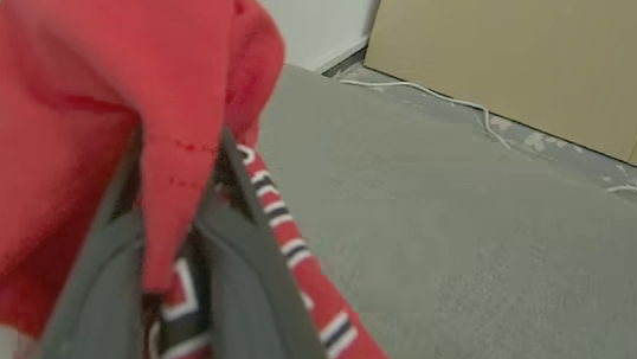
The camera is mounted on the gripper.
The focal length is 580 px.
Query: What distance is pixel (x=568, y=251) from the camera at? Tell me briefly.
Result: The camera sees pixel (x=568, y=251) at a depth of 45.6 cm.
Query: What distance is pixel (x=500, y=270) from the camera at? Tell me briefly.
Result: The camera sees pixel (x=500, y=270) at a depth of 41.1 cm.
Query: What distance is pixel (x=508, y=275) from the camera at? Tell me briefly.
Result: The camera sees pixel (x=508, y=275) at a depth of 40.9 cm.
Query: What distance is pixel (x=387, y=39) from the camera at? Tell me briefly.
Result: The camera sees pixel (x=387, y=39) at a depth of 133.7 cm.
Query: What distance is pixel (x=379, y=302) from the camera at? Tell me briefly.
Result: The camera sees pixel (x=379, y=302) at a depth of 34.7 cm.
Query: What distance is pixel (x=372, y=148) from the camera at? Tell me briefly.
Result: The camera sees pixel (x=372, y=148) at a depth of 51.2 cm.
